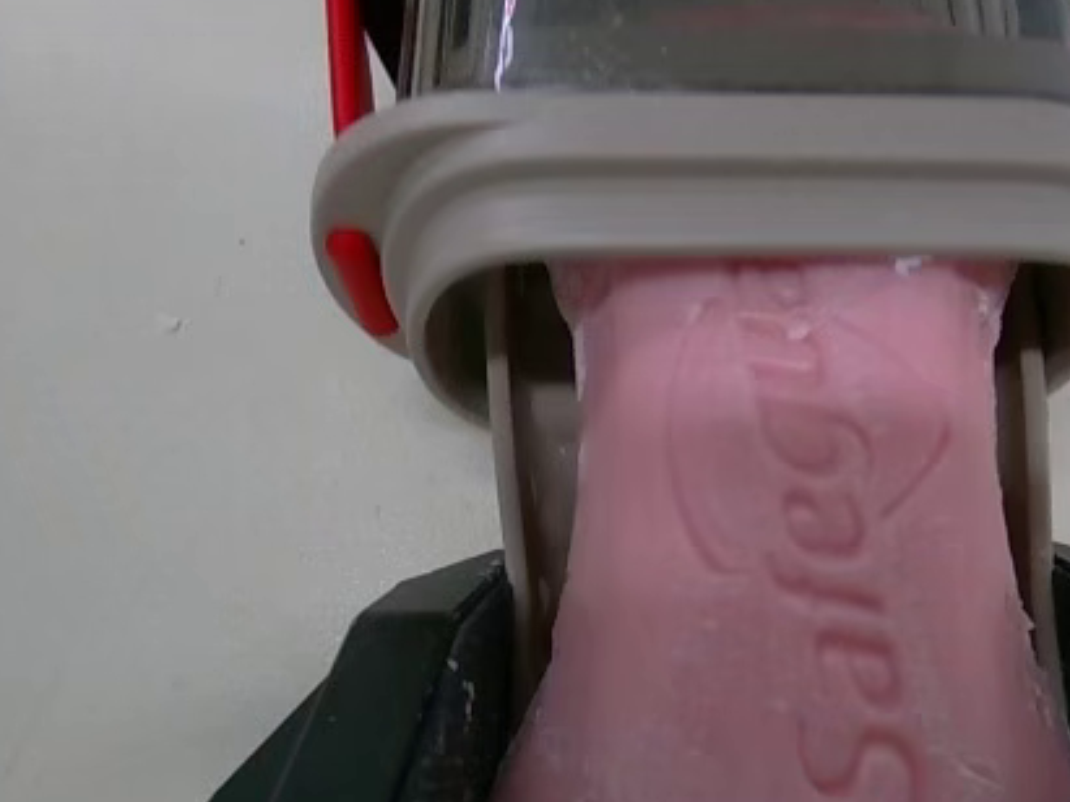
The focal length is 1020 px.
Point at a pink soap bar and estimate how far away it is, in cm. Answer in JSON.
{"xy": [790, 740], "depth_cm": 7.1}
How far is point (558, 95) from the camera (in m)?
0.079
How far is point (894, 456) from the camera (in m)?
0.079
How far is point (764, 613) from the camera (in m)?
0.075
